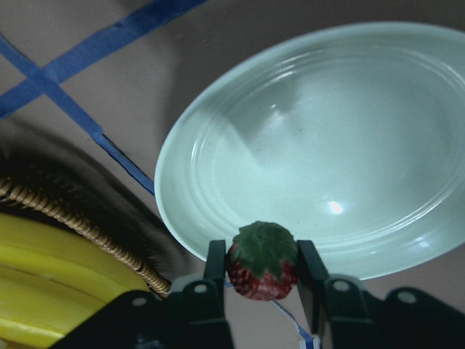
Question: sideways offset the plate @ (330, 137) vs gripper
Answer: 3.6 centimeters to the right

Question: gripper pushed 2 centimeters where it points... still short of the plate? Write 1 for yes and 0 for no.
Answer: 1

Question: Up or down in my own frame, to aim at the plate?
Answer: up

